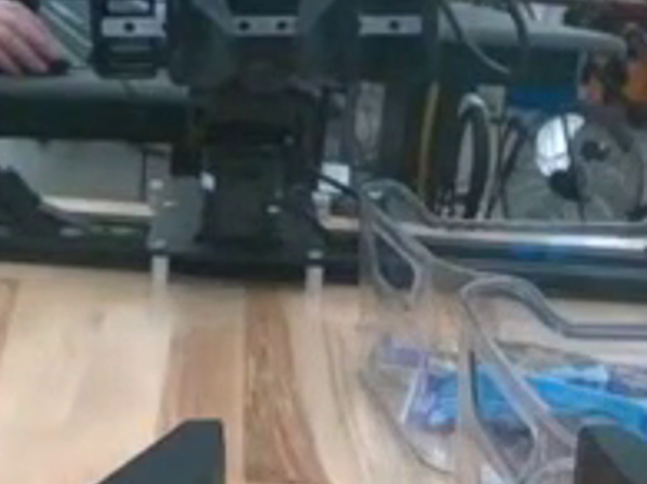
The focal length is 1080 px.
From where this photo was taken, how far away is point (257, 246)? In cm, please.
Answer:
76.5cm
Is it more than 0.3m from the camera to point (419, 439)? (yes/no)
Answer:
Yes
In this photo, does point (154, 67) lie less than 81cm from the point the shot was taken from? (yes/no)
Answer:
Yes
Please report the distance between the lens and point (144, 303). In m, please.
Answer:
0.699m
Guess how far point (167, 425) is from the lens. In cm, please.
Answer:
53.8cm
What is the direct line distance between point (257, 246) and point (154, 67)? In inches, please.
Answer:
7.6in
